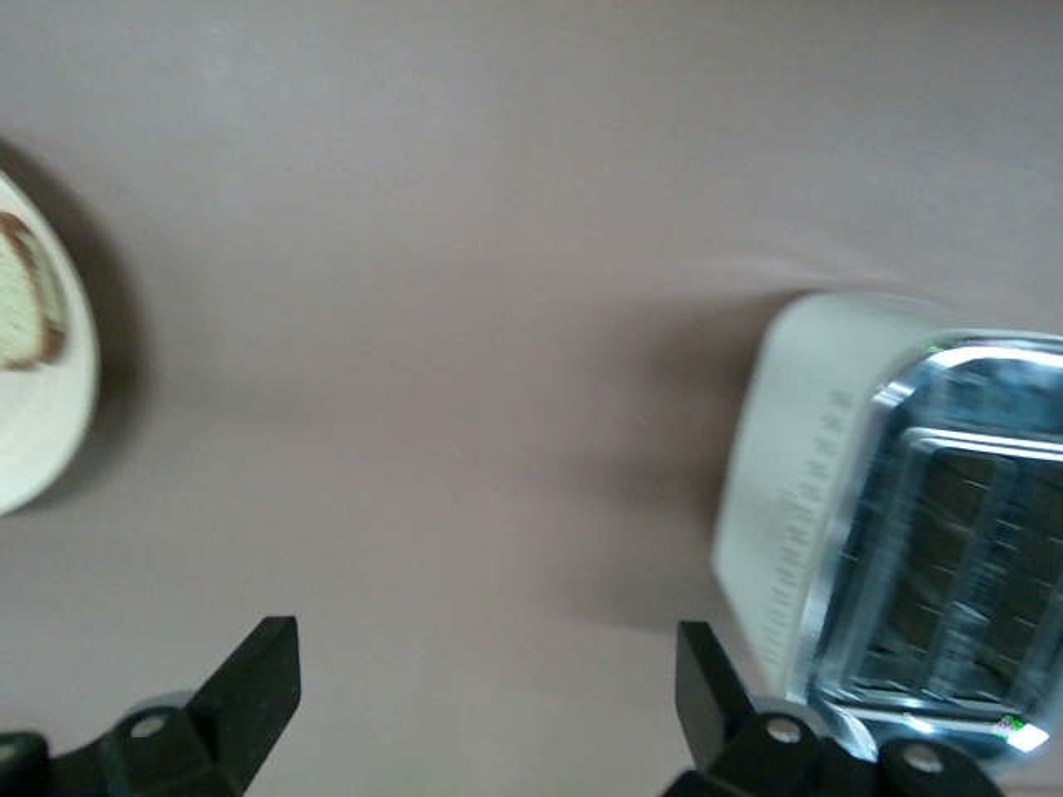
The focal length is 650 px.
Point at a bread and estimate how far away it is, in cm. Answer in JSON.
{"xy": [30, 294], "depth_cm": 41.6}
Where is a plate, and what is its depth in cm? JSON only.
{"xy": [45, 399], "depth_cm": 46.1}
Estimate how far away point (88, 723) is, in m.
0.574
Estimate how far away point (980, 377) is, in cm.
28.8
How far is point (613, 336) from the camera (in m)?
0.468
